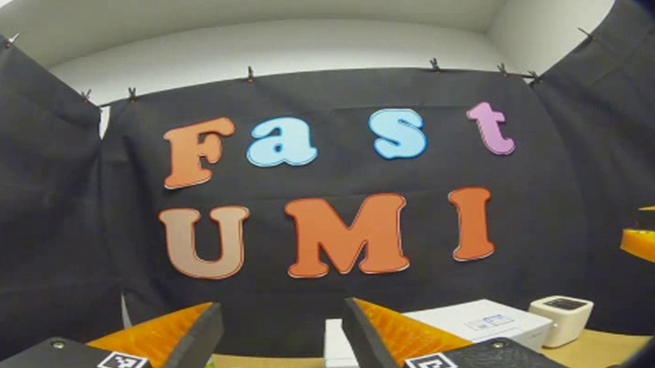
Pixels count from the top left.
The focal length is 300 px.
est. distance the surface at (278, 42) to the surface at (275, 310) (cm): 184.6
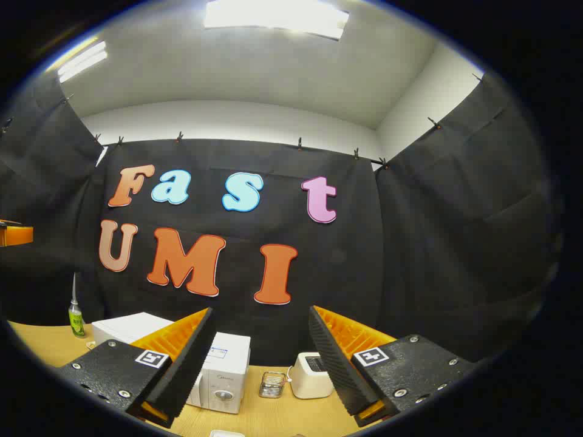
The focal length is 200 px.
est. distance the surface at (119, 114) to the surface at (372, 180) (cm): 344.6
